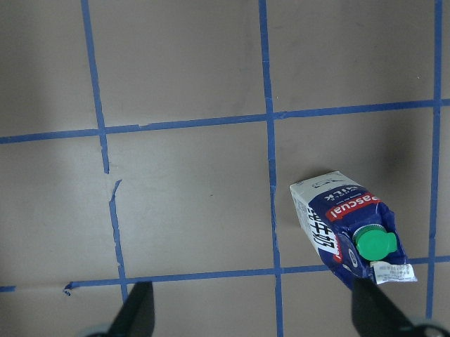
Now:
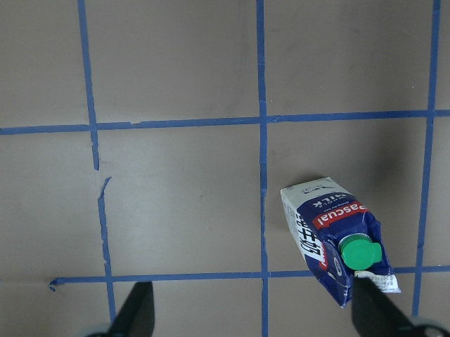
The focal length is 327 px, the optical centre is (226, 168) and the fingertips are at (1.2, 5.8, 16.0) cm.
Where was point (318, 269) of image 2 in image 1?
[332, 262]
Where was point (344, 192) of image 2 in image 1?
[355, 185]
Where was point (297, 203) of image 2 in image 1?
[308, 198]
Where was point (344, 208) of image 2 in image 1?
[357, 199]
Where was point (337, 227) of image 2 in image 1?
[350, 218]
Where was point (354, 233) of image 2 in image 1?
[367, 224]
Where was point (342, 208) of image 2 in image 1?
[354, 199]
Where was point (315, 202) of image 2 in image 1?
[326, 195]
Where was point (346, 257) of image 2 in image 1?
[362, 249]
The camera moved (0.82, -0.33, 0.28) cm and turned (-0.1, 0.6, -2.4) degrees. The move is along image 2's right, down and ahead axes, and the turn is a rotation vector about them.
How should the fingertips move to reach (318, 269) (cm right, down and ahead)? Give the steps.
In image 1: (332, 262)
Lens distortion: small
Without the rotation = (332, 262) rotated by (0.1, -0.6, 2.4) degrees = (324, 265)
Parallax in x = 324 − 318 = 6 px, too small to triangulate
Depth ≈ 36.0 cm
Right of the camera = (x − centre x) × depth / focal length = (318 − 226) × 36.0 / 327 = 10.1 cm
Down from the camera = (y − centre y) × depth / focal length = (269 − 168) × 36.0 / 327 = 11.1 cm
Offset = (right, down, depth) − fingertips = (10.1, 11.1, 36.0) − (1.2, 5.8, 16.0) = (8.9, 5.3, 20.0) cm
If I closed now, would that point be between the fingertips? no
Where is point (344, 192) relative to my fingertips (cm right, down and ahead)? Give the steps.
In image 1: (355, 185)
Lens distortion: small
Without the rotation = (355, 185) rotated by (0.1, -0.6, 2.4) degrees = (350, 190)
Parallax in x = 350 − 344 = 6 px, too small to triangulate
Depth ≈ 37.4 cm
Right of the camera = (x − centre x) × depth / focal length = (344 − 226) × 37.4 / 327 = 13.5 cm
Down from the camera = (y − centre y) × depth / focal length = (192 − 168) × 37.4 / 327 = 2.7 cm
Offset = (right, down, depth) − fingertips = (13.5, 2.7, 37.4) − (1.2, 5.8, 16.0) = (12.3, -3.1, 21.4) cm
If I closed now, would that point be between the fingertips? no
